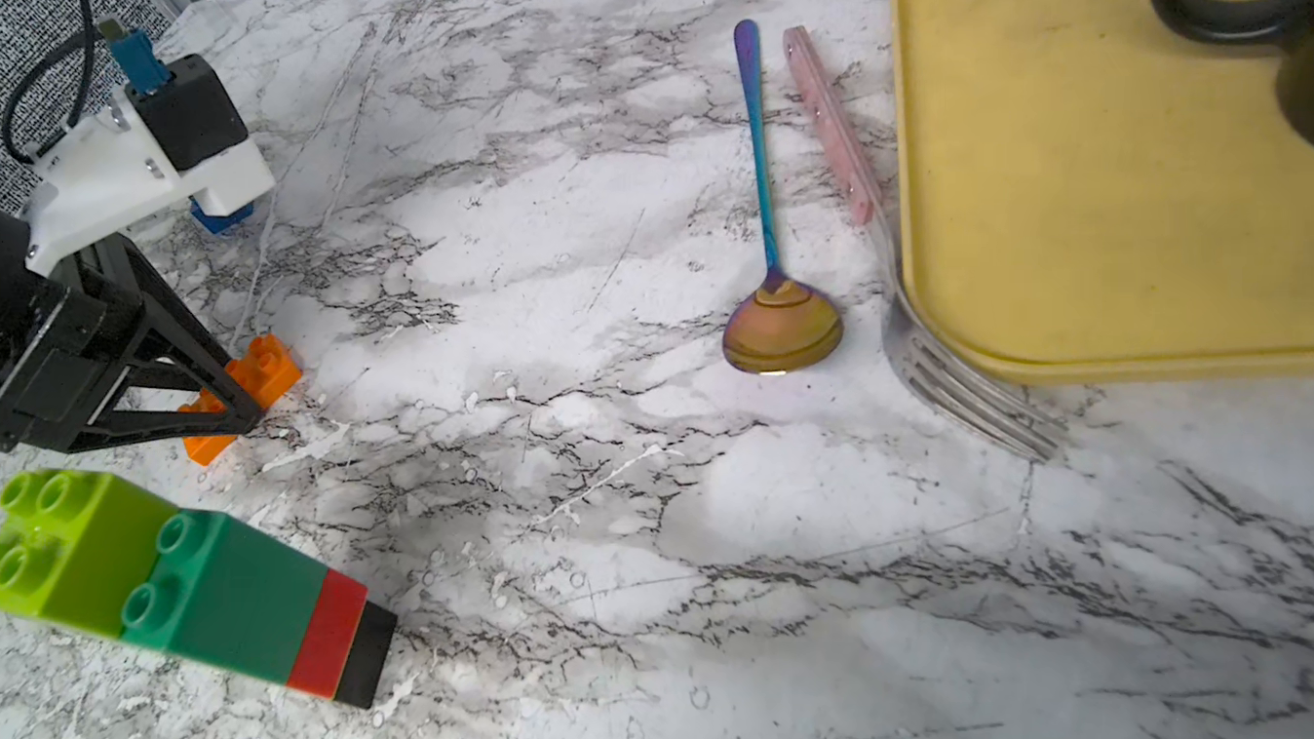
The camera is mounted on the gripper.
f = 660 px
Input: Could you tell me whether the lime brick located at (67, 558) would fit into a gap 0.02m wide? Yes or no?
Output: No.
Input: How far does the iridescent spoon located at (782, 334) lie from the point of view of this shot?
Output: About 0.220m.
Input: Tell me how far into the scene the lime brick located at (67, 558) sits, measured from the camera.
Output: About 0.145m.
